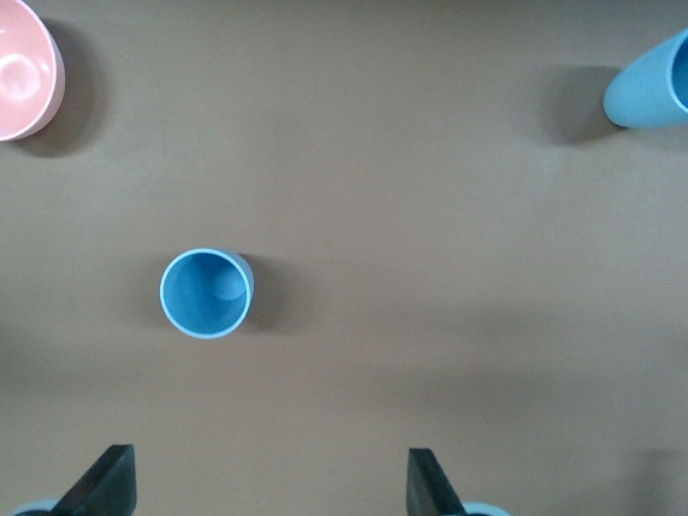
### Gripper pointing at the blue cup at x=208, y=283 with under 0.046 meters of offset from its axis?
No.

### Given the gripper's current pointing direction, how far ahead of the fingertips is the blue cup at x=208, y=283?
Roughly 347 millimeters.

